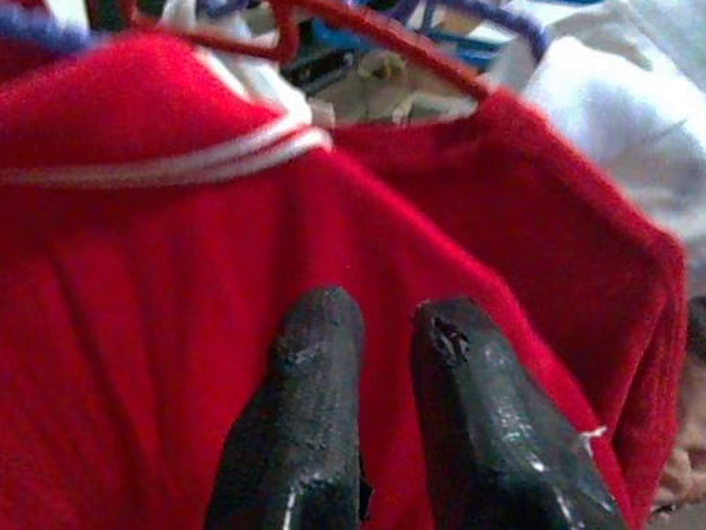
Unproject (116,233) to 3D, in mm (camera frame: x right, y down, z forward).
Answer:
(-69, -9, 161)

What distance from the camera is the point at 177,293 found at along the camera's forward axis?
0.17 m

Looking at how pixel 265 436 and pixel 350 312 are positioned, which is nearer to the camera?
pixel 265 436

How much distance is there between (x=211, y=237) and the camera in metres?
0.16

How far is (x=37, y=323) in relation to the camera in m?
0.17

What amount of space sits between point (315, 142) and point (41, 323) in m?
0.10

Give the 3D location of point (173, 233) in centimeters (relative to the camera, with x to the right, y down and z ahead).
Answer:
(-5.2, -0.9, 15.9)

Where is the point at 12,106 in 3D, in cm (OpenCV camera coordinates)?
(-8.0, -3.7, 12.8)

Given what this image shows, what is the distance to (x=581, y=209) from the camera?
0.543 feet

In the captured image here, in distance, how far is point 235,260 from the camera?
0.16 metres

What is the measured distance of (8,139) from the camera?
0.440 feet

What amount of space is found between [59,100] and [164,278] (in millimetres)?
58

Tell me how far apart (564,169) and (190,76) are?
0.354ft

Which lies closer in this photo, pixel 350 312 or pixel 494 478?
pixel 494 478

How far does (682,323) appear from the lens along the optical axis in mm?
169

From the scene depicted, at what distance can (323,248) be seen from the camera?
0.16m

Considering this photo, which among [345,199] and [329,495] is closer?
[329,495]

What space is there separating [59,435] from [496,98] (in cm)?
18.0

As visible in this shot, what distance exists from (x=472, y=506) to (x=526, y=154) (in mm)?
128

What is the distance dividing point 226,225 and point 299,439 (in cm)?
10.6

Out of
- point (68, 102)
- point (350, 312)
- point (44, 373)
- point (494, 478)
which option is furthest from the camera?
point (44, 373)

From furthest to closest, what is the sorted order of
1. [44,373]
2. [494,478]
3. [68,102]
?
[44,373] > [68,102] > [494,478]

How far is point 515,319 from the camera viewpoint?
0.16 meters
